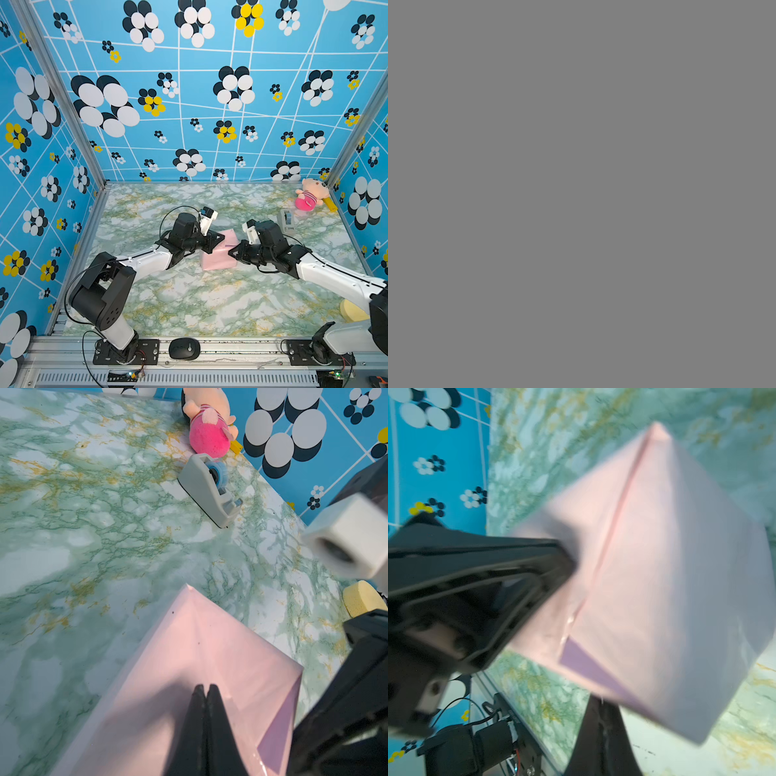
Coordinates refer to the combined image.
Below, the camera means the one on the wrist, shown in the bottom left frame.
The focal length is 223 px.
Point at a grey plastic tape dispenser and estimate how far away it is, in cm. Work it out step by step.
Position in the image: (212, 488)
Opposite edges: (188, 459), (237, 513)
Apparent size = sqrt((237 - 188)**2 + (513 - 459)**2) = 73 px
Physical size ~ 11.4 cm
Distance from the camera = focal length * physical size / apparent size = 223 * 11.4 / 73 = 34.8 cm
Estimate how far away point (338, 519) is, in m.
0.10
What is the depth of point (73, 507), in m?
0.26
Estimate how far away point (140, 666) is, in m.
0.09
